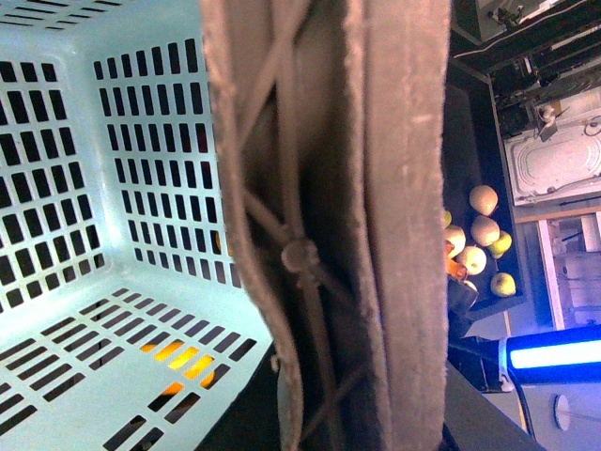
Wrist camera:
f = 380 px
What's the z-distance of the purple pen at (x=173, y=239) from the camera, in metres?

Purple pen not visible.

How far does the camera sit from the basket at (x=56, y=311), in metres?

0.301

